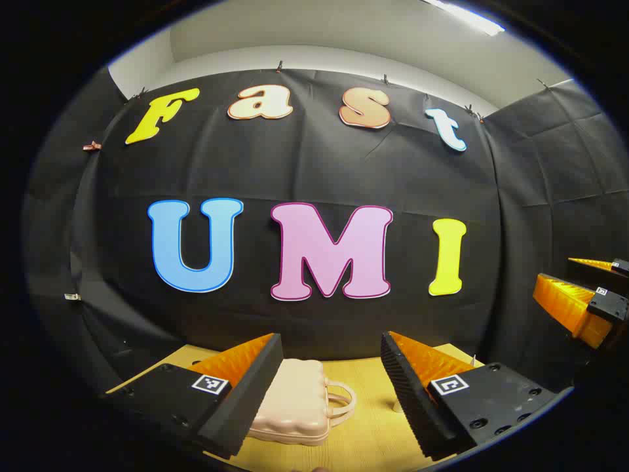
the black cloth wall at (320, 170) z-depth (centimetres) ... 64
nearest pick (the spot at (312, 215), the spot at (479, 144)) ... spot at (312, 215)
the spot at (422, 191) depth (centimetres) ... 67
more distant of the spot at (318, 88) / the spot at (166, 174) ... spot at (318, 88)
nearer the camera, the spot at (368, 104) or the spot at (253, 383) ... spot at (253, 383)
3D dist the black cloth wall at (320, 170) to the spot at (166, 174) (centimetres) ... 55
